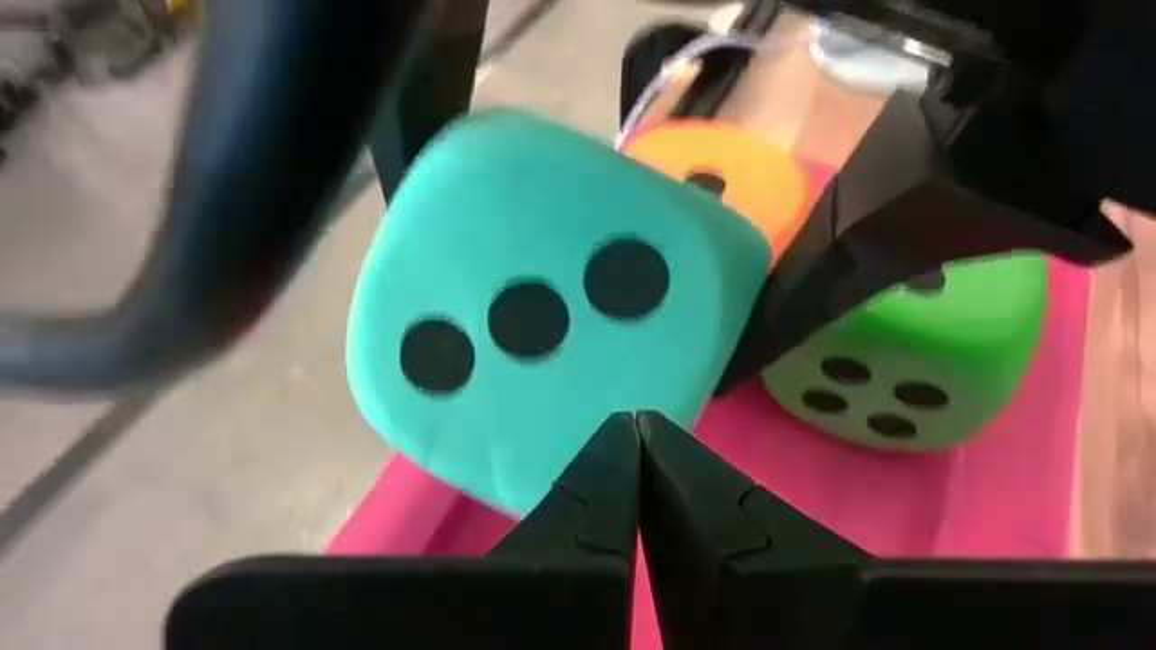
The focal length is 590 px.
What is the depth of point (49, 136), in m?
1.94
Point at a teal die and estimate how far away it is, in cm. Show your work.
Position in the image: (564, 271)
Edge pixels: (372, 242), (707, 400)
Size in pixels = √((707 − 372)² + (400 − 242)²) = 370 px
Real size ≈ 7.6 cm
Distance = focal length × real size / size in pixels = 590 × 7.6 / 370 = 12.1 cm
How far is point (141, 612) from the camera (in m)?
1.03
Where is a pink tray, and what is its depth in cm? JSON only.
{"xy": [972, 502], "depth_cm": 21.7}
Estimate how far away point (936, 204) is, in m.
0.08
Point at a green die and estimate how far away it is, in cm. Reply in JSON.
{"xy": [905, 376], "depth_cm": 19.6}
